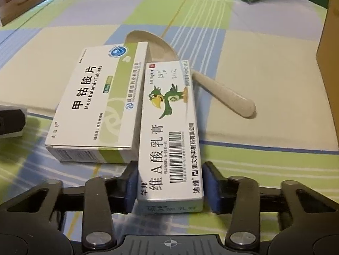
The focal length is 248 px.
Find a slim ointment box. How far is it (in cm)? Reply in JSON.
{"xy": [169, 130], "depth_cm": 16.5}
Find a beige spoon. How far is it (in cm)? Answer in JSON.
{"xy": [204, 81], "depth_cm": 22.2}
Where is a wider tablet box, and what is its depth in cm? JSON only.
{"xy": [101, 104], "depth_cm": 18.9}
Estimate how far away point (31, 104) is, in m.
0.234
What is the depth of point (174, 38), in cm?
29.2
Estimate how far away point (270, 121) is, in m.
0.196
